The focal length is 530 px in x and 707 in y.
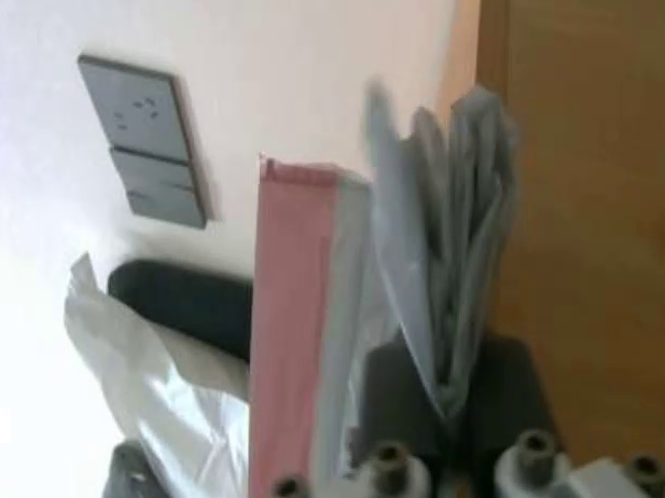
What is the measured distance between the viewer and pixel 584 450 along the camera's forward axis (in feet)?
0.450

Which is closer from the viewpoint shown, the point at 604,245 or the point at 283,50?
the point at 604,245

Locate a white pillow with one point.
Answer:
(141,364)

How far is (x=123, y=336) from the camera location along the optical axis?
0.756 m

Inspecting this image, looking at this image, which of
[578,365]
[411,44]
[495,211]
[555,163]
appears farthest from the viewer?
[411,44]

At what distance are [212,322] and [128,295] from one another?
125mm

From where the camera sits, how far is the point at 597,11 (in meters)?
0.230

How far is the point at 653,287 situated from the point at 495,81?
0.273 feet

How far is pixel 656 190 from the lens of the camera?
191 millimetres

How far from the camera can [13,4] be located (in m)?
0.490

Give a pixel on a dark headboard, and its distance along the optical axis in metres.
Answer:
(183, 307), 0.756 metres

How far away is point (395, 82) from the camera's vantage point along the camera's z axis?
1.492 feet

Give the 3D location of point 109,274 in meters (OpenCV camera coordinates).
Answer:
(-0.310, 0.028, 0.779)

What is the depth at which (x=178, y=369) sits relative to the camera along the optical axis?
0.721 meters

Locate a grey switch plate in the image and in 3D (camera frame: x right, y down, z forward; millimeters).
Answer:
(143, 140), at (-192, -83, 573)

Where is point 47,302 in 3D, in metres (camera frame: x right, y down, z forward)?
(-0.451, 0.065, 0.896)

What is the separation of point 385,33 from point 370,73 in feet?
0.115

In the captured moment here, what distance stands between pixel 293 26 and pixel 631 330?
0.351 m

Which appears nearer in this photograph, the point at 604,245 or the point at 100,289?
the point at 604,245

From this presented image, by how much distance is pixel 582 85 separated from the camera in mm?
211

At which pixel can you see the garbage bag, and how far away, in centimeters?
(442, 213), 11.6 centimeters
